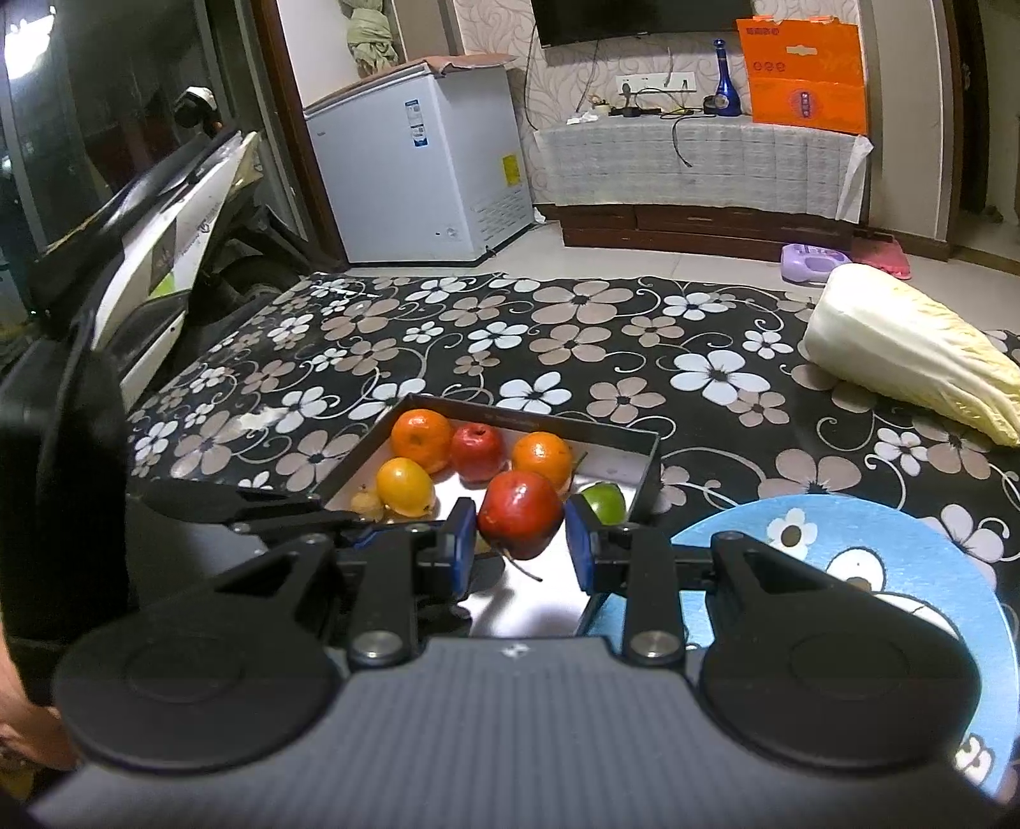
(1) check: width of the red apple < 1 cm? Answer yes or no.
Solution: no
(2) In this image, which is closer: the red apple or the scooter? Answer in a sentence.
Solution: Between the scooter and the red apple, the nearer to the camera turns out to be the red apple.
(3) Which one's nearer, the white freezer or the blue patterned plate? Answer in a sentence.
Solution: In the comparison between the white freezer and the blue patterned plate, the closer to the camera is the blue patterned plate.
